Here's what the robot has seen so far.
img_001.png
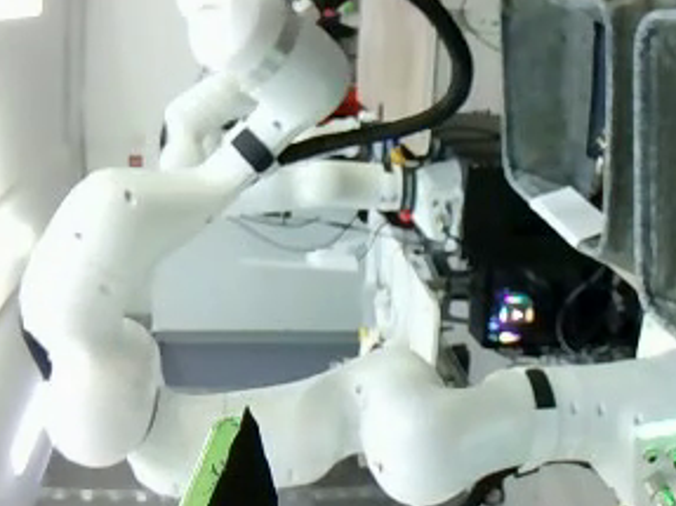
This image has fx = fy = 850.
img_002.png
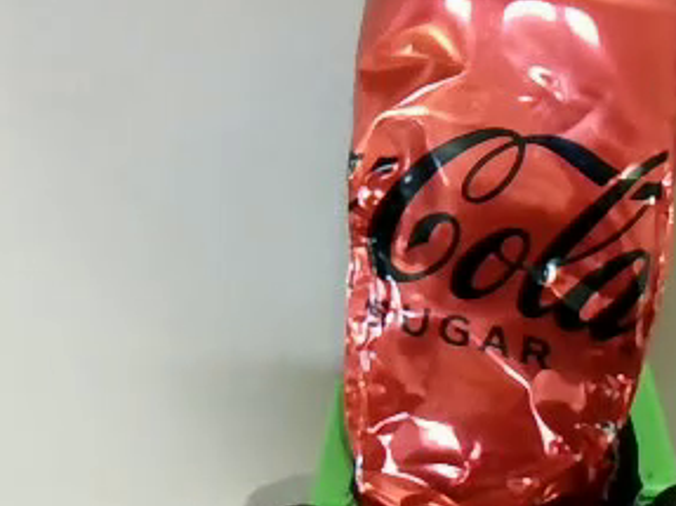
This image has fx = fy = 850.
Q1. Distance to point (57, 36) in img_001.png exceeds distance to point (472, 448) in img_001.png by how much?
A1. 4.07 meters

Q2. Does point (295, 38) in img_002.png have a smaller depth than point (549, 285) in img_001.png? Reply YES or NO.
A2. YES

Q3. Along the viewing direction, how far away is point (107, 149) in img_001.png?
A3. 5.60 meters

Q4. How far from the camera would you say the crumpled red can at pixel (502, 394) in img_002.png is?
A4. 0.11 meters

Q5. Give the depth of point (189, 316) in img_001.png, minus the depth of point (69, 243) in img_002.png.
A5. 5.09 meters

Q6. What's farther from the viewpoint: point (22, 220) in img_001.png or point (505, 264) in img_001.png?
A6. point (22, 220) in img_001.png

